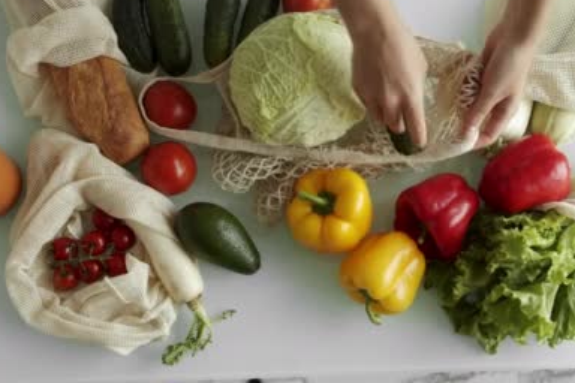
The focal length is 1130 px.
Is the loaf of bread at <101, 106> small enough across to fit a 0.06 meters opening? No.
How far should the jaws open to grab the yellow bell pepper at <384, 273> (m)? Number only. 0.08
